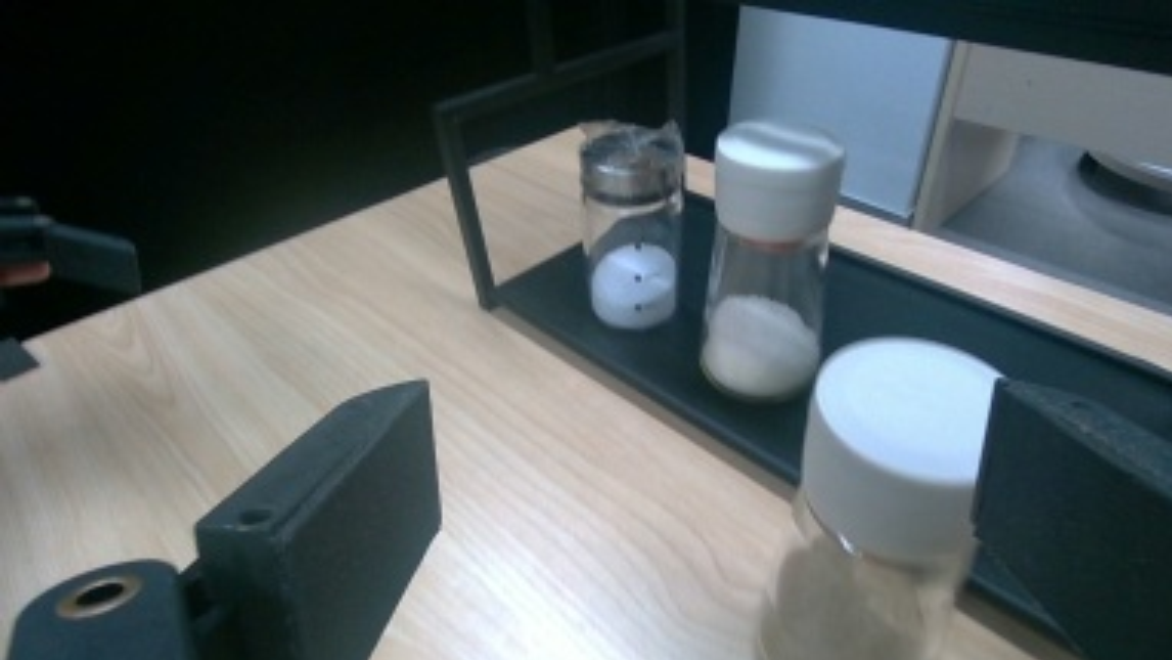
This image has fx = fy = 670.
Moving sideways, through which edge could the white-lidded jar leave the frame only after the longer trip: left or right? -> left
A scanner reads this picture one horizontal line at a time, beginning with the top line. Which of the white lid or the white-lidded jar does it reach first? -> the white-lidded jar
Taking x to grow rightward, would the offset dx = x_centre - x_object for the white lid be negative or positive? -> negative
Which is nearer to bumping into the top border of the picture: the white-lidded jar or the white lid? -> the white-lidded jar
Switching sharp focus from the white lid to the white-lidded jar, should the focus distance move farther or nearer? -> farther
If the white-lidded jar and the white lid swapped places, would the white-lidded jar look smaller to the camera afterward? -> no
